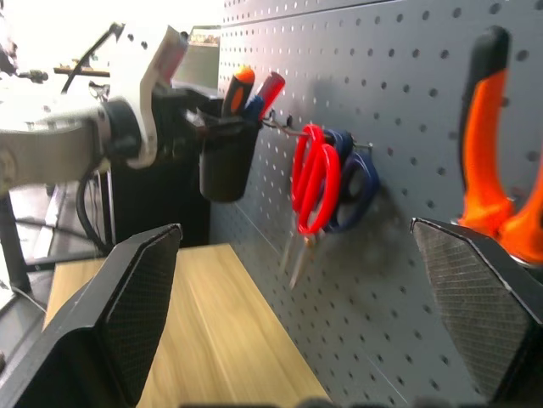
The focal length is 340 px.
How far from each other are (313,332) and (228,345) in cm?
11.0

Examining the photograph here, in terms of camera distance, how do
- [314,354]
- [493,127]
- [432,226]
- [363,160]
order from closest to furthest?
[432,226] < [493,127] < [363,160] < [314,354]

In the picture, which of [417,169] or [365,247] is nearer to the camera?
[417,169]

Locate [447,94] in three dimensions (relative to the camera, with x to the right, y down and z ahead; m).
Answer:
(0.113, -0.069, 0.210)

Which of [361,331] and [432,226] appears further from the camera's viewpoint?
[361,331]

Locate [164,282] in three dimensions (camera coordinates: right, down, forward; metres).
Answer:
(-0.028, 0.021, 0.089)

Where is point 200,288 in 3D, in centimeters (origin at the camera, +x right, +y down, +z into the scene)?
(-10.3, 12.8, 51.1)

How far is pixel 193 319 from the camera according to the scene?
449 millimetres

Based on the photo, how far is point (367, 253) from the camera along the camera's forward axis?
0.938ft

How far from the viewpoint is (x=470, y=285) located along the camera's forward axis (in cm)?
7.7

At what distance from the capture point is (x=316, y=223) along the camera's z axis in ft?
0.89

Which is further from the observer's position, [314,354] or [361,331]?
[314,354]

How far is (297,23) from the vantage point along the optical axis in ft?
1.18

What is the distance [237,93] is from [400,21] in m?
0.15

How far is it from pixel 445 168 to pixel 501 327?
16.9 cm

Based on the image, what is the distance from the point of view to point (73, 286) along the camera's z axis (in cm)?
47.2

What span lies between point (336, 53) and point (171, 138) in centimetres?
16.8

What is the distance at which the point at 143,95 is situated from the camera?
0.811 feet

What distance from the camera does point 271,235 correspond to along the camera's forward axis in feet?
1.53

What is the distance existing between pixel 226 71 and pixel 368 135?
38.3cm

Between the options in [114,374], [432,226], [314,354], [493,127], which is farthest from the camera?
[314,354]

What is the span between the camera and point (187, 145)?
0.30m

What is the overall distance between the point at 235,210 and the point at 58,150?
1.271 feet
